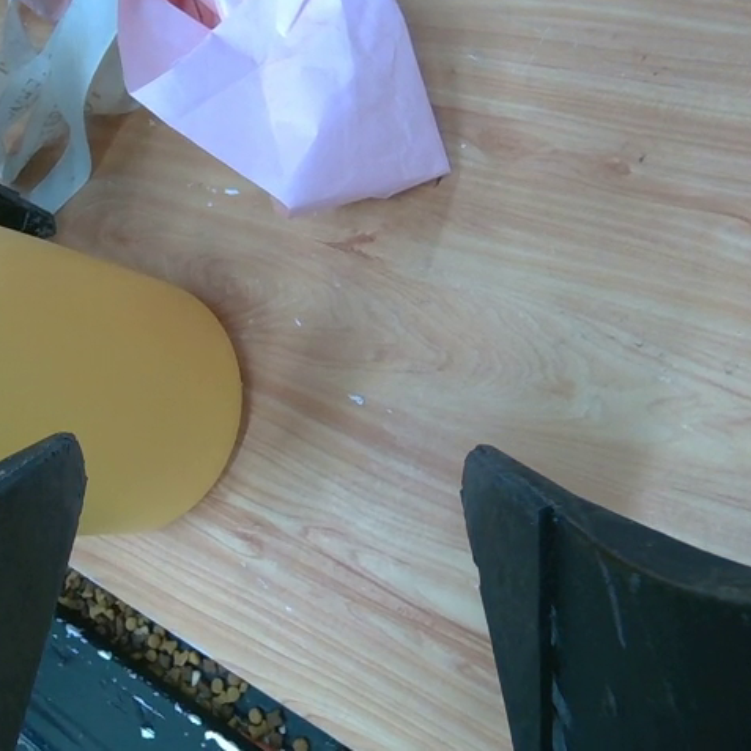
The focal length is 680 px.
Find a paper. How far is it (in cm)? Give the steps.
Location: (277, 74)
Edge pixels: (144, 104), (429, 104)
Size in pixels = 429 - 144 = 285 px
Actual size: about 11.4 cm
Depth = focal length * actual size / size in pixels = 680 * 11.4 / 285 = 27.2 cm
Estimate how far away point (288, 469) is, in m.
0.309
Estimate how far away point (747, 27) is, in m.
0.253
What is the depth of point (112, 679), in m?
0.335
